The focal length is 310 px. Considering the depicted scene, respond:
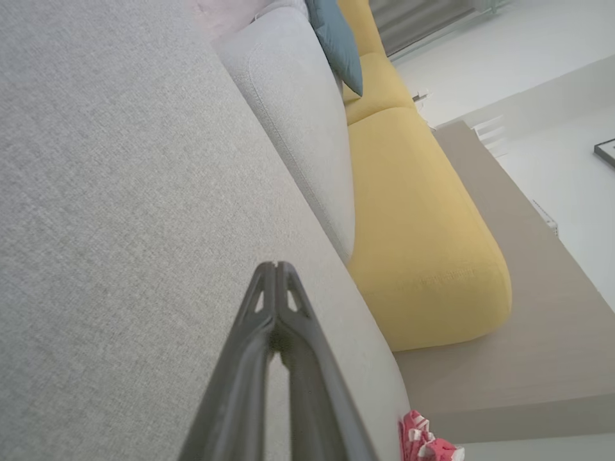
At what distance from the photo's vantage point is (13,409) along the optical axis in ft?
0.333

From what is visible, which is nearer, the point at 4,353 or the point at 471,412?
the point at 4,353

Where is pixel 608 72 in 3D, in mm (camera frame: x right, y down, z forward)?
(1525, -802, 1684)

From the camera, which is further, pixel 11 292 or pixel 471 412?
pixel 471 412

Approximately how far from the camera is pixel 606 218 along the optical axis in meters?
1.319

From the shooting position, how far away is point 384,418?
47.1 centimetres

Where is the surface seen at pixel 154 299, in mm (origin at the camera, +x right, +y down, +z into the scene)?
(-88, 39, 169)

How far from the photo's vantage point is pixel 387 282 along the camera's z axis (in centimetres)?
82.3

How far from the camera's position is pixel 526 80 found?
181.6 centimetres

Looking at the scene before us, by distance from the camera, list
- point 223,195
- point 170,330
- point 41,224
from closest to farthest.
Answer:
point 41,224
point 170,330
point 223,195

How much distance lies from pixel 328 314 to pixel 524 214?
1.109 m

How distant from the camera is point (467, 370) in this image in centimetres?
87.7

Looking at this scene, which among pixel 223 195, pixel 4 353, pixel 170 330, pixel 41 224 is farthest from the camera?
pixel 223 195

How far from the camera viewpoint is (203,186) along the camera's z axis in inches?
9.44

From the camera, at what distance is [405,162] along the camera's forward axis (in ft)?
3.867

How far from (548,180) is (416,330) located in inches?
48.17

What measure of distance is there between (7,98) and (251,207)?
193 mm

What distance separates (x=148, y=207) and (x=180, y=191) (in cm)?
3.4

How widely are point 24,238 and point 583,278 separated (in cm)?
122.2

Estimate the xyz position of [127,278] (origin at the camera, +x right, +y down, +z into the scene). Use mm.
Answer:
(-97, 26, 158)

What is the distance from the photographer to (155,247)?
180 mm

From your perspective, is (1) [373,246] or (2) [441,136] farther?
(2) [441,136]
